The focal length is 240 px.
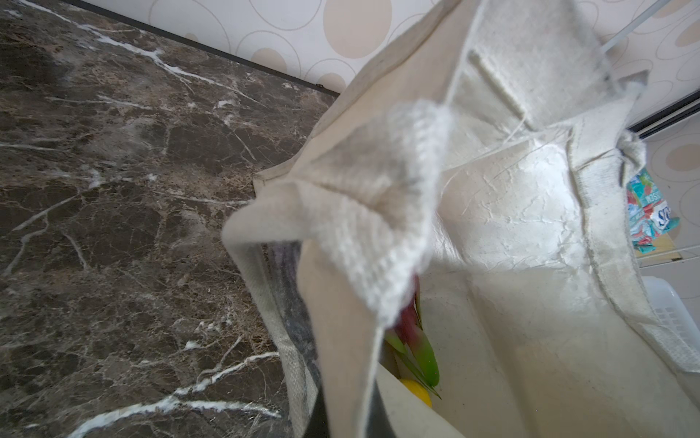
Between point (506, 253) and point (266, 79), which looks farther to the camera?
point (266, 79)

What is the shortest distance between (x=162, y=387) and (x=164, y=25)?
16.87 inches

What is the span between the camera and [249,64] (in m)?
0.373

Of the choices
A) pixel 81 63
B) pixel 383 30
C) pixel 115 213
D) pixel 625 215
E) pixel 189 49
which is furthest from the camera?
pixel 383 30

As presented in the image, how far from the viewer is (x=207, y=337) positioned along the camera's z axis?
225 millimetres

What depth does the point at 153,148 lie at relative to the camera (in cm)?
26.8

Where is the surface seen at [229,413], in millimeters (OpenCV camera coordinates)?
(-101, 157, 211)

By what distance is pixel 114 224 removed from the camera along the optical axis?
0.227 m

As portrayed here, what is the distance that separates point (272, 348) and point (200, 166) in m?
0.204

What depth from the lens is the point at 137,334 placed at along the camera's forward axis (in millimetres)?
206

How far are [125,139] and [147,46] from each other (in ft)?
0.450

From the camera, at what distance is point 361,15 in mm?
365

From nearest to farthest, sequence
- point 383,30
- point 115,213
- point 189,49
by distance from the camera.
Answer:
point 115,213 < point 189,49 < point 383,30

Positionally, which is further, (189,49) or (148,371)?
(189,49)

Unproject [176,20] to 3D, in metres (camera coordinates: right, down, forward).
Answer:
(-0.239, -0.263, 0.345)

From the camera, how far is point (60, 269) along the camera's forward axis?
0.658 ft

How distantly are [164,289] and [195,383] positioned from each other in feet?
0.268

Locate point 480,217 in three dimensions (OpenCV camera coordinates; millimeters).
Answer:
(131, -2, 239)

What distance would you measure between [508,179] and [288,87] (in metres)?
0.337

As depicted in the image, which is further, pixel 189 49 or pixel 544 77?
pixel 189 49

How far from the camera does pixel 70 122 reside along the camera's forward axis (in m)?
0.244

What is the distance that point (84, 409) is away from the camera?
178 mm

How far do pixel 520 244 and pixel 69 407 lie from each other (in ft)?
1.303
